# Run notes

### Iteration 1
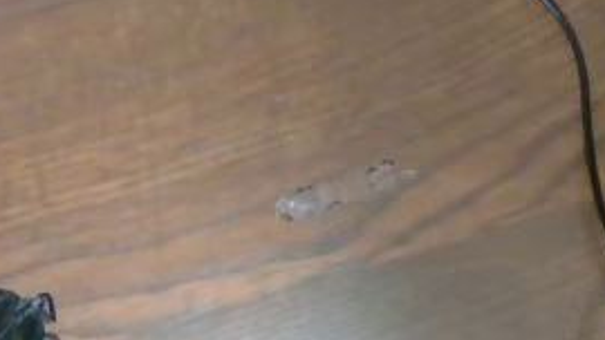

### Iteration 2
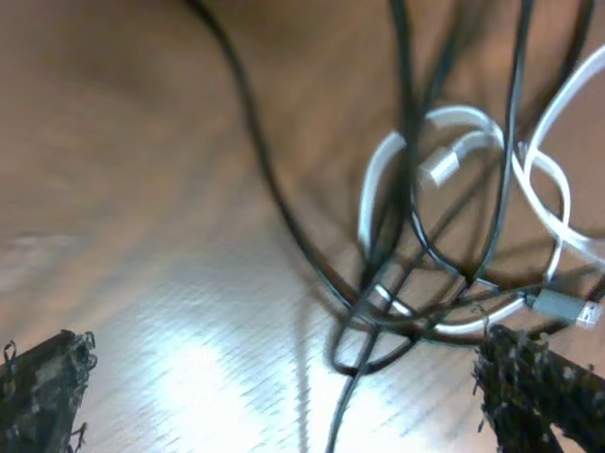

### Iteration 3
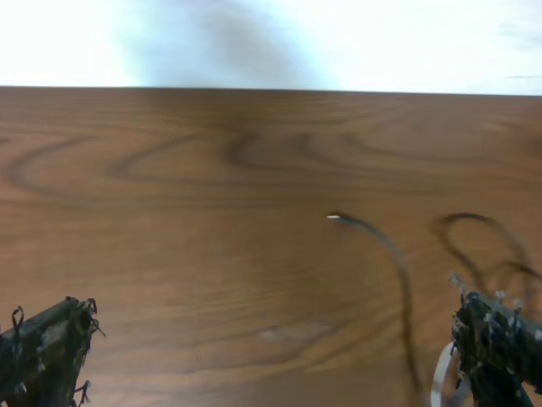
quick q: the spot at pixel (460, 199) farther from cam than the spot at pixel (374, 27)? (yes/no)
Yes.

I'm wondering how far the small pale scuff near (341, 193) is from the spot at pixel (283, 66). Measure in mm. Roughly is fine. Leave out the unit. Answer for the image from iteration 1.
82

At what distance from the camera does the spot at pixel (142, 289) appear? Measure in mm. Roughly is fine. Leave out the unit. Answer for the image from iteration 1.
433

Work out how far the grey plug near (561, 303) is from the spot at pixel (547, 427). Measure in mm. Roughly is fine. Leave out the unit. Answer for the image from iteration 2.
195

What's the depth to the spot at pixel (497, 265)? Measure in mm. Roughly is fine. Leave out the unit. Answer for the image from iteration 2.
235

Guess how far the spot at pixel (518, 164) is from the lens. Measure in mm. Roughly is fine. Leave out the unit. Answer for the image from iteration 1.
409

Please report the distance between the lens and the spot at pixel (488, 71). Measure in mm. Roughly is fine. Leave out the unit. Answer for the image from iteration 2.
211

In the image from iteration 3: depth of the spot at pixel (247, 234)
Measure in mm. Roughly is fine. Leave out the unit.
435

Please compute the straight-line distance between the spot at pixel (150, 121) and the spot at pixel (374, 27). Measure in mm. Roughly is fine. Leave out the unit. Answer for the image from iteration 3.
279

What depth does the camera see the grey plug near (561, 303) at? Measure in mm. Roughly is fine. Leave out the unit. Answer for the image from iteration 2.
236

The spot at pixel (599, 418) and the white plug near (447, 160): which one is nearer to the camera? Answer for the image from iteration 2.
spot at pixel (599, 418)

